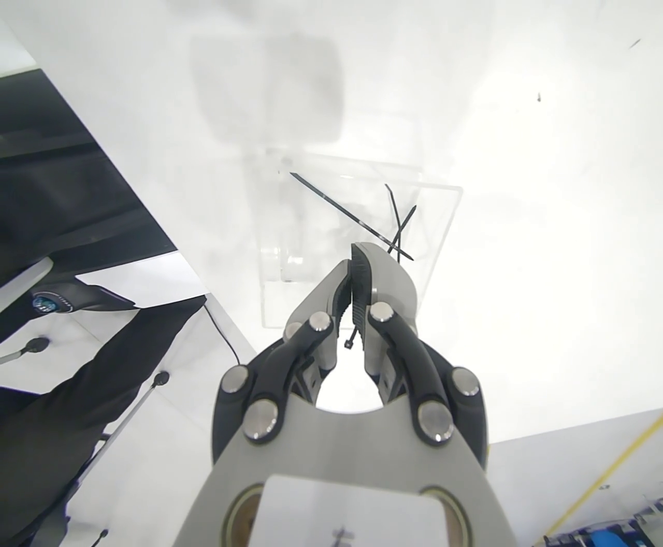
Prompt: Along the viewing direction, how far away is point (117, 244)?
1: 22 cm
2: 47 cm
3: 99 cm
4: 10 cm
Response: 2: 47 cm

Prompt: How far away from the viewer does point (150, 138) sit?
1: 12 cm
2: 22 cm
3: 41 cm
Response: 1: 12 cm

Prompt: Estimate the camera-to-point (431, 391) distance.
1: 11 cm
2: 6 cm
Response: 2: 6 cm

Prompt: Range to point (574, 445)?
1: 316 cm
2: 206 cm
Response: 2: 206 cm

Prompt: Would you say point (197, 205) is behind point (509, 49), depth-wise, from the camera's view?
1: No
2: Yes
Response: 2: Yes

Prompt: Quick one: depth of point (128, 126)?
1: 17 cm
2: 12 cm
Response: 2: 12 cm

